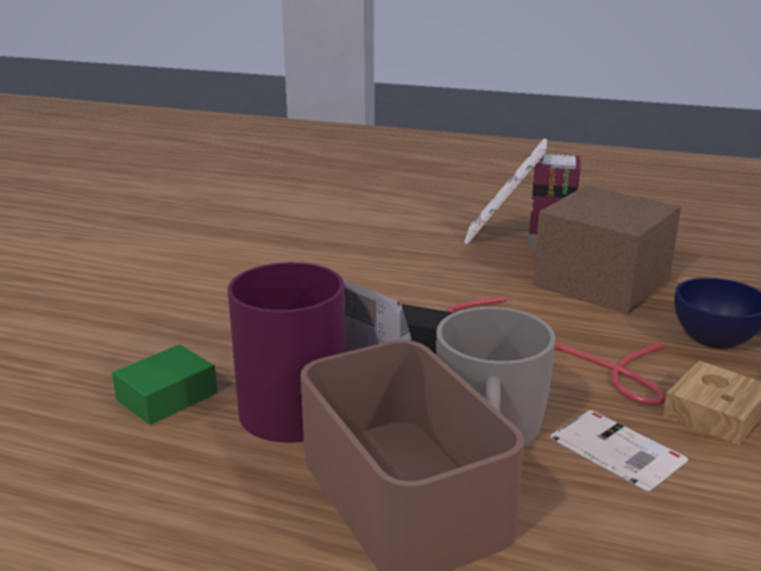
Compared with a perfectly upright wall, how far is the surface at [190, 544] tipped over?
approx. 90°

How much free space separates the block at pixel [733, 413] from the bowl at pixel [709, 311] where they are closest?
approx. 2.0 inches

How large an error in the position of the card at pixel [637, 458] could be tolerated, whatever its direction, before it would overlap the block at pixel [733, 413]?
approx. 1.4 inches

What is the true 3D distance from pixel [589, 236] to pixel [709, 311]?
approx. 5.2 inches

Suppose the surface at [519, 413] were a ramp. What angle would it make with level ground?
approx. 86°

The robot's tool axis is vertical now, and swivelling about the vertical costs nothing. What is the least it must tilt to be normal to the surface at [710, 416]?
approx. 90°

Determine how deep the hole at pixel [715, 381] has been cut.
approx. 0.3 inches

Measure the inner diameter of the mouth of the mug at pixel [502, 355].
approx. 3.1 inches

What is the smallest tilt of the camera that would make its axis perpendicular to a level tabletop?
approx. 64°

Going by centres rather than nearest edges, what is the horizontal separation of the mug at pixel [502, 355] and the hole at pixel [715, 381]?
approx. 7.1 inches

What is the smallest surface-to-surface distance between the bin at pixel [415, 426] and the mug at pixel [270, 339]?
approx. 0.3 inches

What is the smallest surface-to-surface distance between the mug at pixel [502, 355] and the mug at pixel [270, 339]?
approx. 2.7 inches

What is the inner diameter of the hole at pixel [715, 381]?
approx. 0.8 inches

